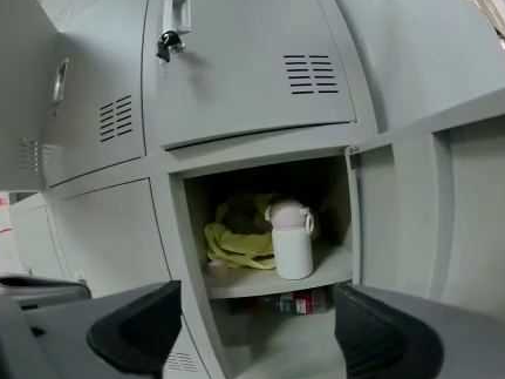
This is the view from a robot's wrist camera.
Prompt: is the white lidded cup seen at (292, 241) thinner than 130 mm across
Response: yes

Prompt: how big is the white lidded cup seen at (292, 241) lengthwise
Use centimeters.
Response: about 14.3 cm

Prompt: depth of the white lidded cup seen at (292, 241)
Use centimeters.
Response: about 28.9 cm

